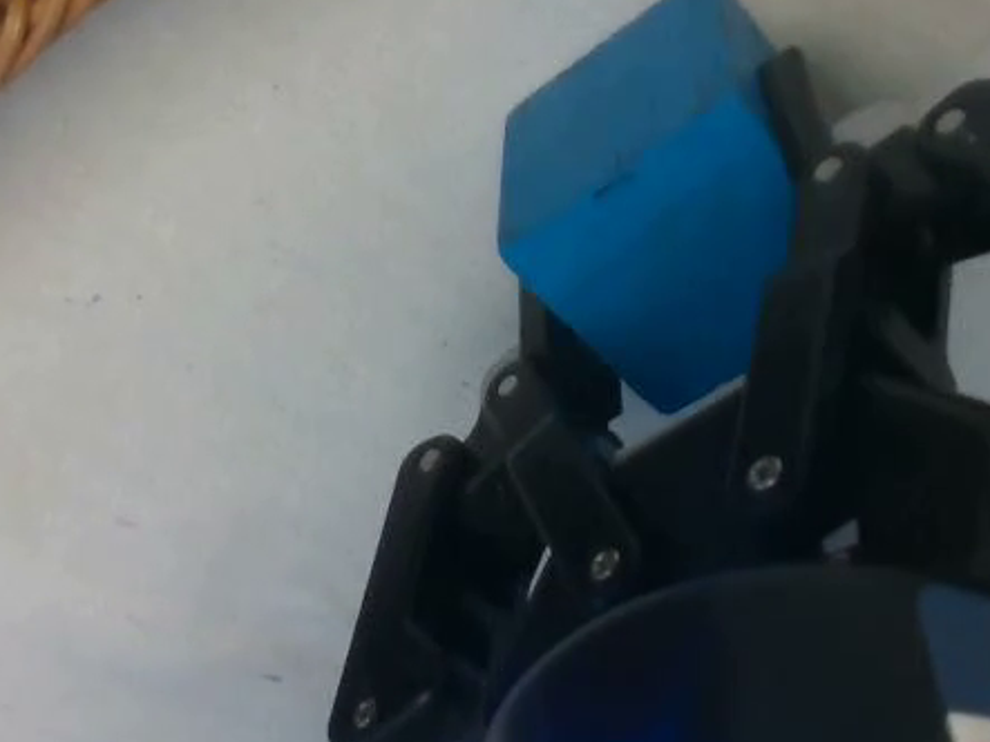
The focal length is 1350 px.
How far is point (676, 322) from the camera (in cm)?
23.8
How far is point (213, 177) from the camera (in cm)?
28.5
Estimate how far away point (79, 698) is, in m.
0.408
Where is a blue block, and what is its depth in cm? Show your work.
Position in the image: (644, 231)
Edge pixels: (544, 304), (778, 129)
Apparent span = sqrt((778 - 544)**2 + (304 - 129)**2) = 292 px
True span ~ 4.9 cm
Depth = focal length * true span / apparent span = 1350 * 4.9 / 292 = 22.7 cm
